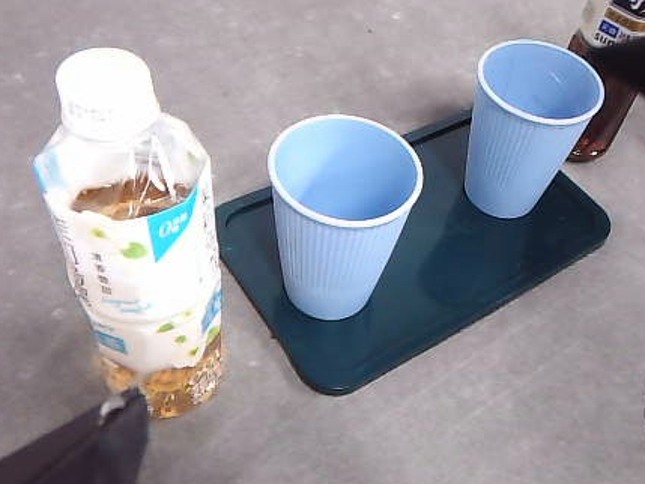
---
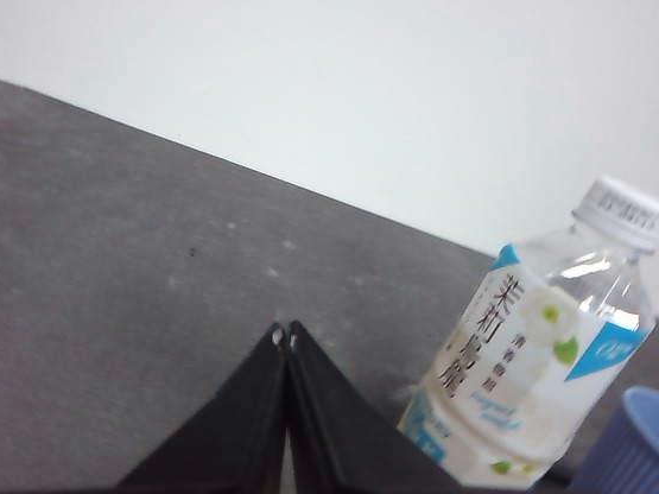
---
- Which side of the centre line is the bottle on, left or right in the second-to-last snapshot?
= left
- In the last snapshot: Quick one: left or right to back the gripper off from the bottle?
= left
